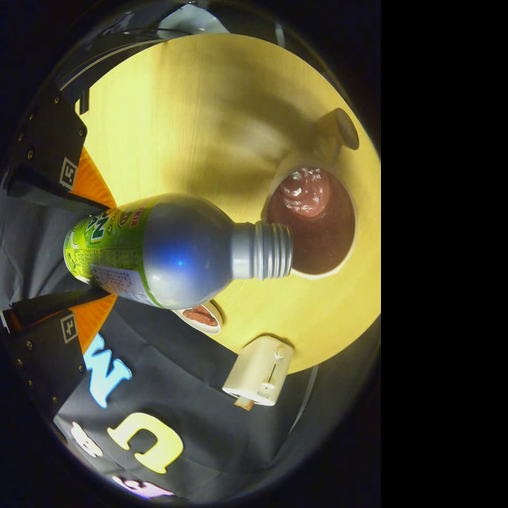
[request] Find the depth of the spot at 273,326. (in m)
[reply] Somewhere near 0.345 metres.
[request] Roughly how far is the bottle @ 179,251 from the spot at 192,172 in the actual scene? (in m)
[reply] It comes to 0.211 metres.
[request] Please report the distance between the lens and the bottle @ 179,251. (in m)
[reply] I'd estimate 0.070 metres.
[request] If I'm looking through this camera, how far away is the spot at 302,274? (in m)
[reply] It's about 0.111 metres away.
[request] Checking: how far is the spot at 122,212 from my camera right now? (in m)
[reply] It's about 0.089 metres away.
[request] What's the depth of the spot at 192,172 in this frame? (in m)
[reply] It's about 0.242 metres away.
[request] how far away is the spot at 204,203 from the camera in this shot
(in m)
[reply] The spot at 204,203 sits about 0.082 metres away.
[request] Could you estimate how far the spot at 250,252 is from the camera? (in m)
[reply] Estimated at 0.073 metres.
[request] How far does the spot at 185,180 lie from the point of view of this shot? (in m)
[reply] 0.258 metres.
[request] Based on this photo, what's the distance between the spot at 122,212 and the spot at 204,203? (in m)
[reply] roughly 0.052 metres
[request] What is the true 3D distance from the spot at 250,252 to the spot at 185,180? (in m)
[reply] Close to 0.222 metres.
